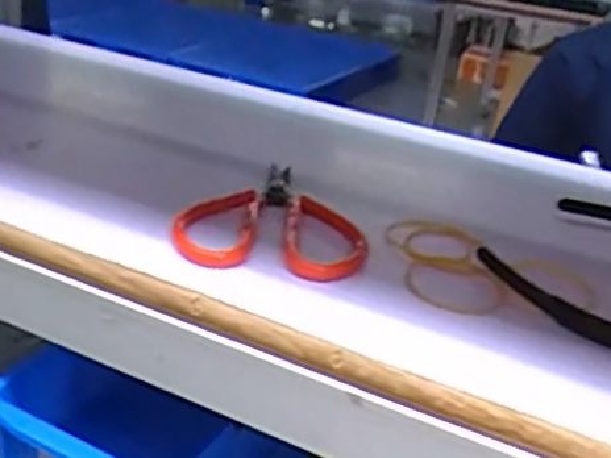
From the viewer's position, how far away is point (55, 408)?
50.0cm

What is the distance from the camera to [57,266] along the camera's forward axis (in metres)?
0.366

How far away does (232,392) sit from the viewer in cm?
34.0

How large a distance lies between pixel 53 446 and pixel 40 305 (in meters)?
0.081

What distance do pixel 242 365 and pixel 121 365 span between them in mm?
72

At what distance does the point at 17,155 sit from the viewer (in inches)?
18.54

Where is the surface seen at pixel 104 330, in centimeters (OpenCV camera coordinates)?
(-9.3, 4.7, 36.6)

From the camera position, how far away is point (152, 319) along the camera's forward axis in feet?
1.151

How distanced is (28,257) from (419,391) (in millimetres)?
192

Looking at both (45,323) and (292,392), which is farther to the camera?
(45,323)

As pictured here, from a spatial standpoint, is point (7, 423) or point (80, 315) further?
point (7, 423)

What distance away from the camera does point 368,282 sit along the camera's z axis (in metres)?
0.374

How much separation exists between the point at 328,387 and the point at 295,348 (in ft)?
0.073

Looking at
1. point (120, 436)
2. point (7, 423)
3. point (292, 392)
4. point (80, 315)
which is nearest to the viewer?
point (292, 392)

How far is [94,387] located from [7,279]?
13.1cm

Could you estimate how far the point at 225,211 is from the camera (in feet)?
1.366

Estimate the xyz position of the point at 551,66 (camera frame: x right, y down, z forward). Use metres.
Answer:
(0.312, -0.207, 1.031)

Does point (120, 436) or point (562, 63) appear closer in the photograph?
point (120, 436)

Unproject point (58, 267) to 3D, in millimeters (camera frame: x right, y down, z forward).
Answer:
(-114, 18, 366)

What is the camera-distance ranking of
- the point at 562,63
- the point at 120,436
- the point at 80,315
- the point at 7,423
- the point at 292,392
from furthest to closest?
the point at 562,63
the point at 120,436
the point at 7,423
the point at 80,315
the point at 292,392

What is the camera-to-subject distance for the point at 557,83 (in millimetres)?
1017

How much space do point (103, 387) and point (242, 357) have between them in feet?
0.616

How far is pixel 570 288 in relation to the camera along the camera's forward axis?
0.395 meters
